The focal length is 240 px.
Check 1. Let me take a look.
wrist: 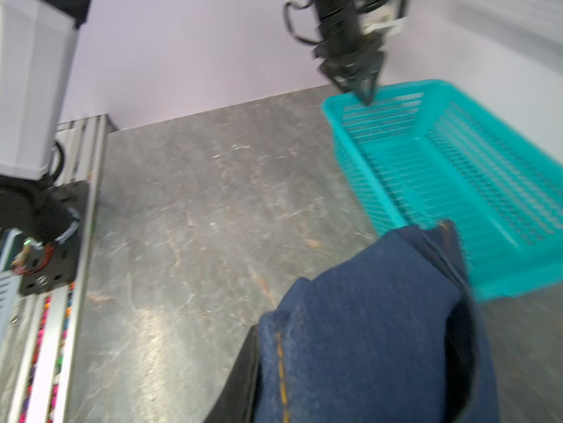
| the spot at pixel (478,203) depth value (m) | 0.405 |
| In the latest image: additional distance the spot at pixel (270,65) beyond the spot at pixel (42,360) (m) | 0.318 |
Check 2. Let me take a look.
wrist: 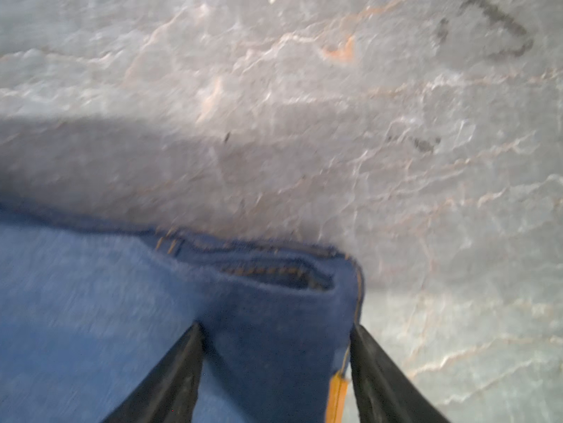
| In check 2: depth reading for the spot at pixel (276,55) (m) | 0.128 |
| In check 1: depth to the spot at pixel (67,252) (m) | 0.360 |
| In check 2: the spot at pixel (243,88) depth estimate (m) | 0.129 |
